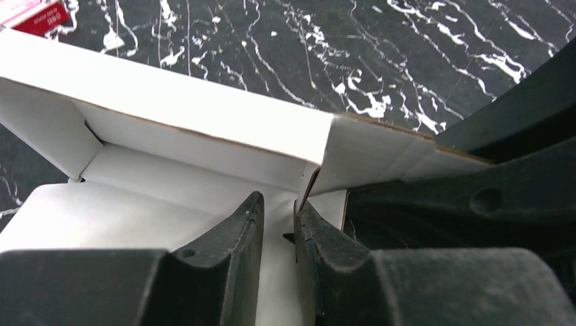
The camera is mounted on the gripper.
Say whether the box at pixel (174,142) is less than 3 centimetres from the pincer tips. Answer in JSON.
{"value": false}
